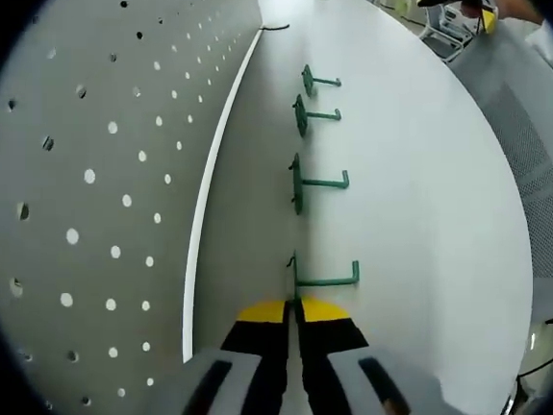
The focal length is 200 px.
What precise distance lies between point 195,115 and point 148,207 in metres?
0.084

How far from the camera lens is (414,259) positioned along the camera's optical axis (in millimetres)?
118

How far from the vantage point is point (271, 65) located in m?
0.228

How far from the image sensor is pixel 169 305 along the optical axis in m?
0.108

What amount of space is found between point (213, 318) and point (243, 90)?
0.234m

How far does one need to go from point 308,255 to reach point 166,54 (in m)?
0.168

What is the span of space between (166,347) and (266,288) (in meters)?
0.083

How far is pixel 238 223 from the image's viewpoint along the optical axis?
0.492 ft

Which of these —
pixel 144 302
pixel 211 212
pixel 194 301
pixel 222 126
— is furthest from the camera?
pixel 222 126

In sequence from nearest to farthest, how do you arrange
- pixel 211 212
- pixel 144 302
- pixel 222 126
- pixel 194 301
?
pixel 144 302, pixel 194 301, pixel 211 212, pixel 222 126

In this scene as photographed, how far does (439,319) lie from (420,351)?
0.090 ft

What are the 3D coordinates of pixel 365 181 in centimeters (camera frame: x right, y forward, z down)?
(6.9, 14.6, -2.1)

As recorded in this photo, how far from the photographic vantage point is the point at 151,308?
0.091 meters

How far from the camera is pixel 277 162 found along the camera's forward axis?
0.164 m

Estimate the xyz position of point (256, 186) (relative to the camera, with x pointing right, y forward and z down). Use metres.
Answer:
(-0.016, 0.159, -0.016)

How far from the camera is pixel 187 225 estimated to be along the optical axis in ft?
0.452

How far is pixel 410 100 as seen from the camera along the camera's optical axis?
17.3cm

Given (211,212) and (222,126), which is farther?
(222,126)

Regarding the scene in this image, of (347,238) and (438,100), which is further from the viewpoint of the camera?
(438,100)

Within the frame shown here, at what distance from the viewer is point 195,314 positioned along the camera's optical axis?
5.09 inches

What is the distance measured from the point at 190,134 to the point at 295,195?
0.093m

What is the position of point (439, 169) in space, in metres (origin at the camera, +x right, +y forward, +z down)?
(0.146, 0.138, -0.034)

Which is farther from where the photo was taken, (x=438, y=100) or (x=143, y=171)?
(x=438, y=100)
